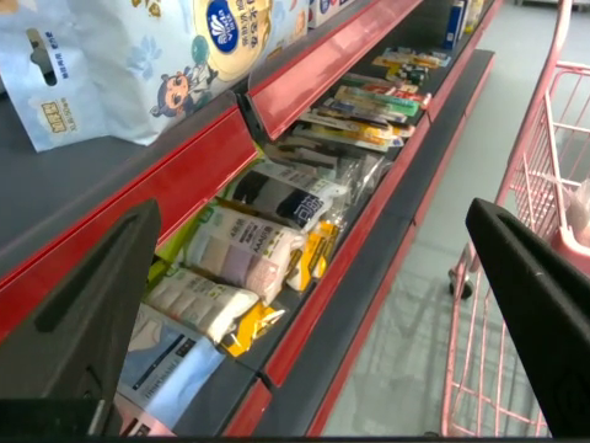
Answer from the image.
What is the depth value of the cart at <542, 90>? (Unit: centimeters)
69cm
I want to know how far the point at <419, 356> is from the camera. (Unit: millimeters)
1118mm
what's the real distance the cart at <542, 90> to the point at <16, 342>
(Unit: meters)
0.81m
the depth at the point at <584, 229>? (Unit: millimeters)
471mm
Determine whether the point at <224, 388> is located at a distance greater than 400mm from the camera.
yes
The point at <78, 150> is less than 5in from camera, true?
no
